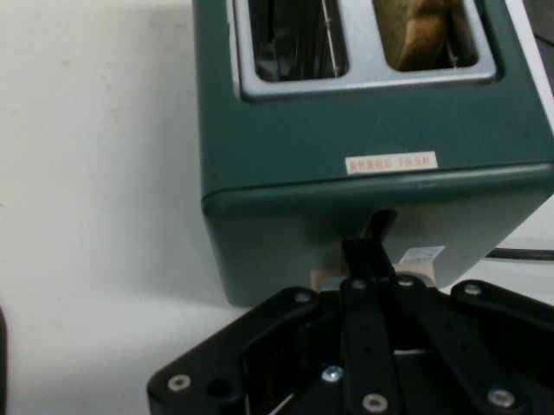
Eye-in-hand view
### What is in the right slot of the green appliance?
Bread

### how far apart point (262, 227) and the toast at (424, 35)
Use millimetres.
101 mm

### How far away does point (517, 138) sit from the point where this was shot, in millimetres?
178 mm

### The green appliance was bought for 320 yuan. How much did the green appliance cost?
The green appliance cost 320 yuan.

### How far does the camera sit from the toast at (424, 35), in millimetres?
208 mm

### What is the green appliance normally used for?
It is normally used for toasting slices of bread.

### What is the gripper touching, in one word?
Toaster

